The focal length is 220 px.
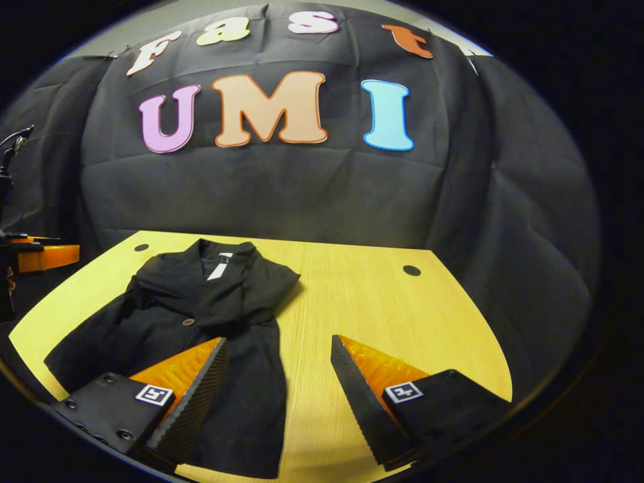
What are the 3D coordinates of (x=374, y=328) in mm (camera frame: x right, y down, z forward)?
(101, 170, 362)

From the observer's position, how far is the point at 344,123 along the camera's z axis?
2.026ft

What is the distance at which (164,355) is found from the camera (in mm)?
208

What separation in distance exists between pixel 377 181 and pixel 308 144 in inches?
10.05

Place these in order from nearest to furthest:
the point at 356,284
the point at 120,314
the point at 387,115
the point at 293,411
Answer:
the point at 293,411
the point at 120,314
the point at 356,284
the point at 387,115

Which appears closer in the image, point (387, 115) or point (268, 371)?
point (268, 371)

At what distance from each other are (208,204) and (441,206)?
33.56 inches

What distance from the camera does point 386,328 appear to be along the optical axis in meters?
0.36

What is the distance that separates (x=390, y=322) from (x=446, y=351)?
13.4 centimetres

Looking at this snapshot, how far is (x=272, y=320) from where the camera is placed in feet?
1.13

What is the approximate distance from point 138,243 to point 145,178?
29.8 cm

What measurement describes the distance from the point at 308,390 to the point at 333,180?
0.65 m

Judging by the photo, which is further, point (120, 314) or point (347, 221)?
point (347, 221)

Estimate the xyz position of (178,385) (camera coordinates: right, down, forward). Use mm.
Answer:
(-60, 72, 62)

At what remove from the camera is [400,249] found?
0.74 metres

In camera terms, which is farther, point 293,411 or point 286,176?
point 286,176

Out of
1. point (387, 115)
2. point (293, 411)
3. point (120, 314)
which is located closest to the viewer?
point (293, 411)

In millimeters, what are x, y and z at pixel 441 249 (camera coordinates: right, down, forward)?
(499, 24, 821)

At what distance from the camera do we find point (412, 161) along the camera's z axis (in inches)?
26.57

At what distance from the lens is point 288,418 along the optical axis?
7.07 inches

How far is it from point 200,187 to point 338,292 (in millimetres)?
614

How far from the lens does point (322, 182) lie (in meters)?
0.70

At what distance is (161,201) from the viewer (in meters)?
0.68
